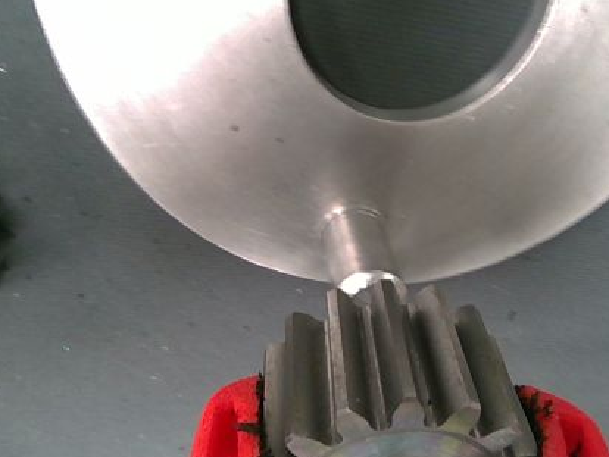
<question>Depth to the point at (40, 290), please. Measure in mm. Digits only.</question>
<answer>147</answer>
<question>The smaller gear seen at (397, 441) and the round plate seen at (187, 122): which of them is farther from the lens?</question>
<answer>round plate</answer>
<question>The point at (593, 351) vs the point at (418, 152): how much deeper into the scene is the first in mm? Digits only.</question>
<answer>55</answer>
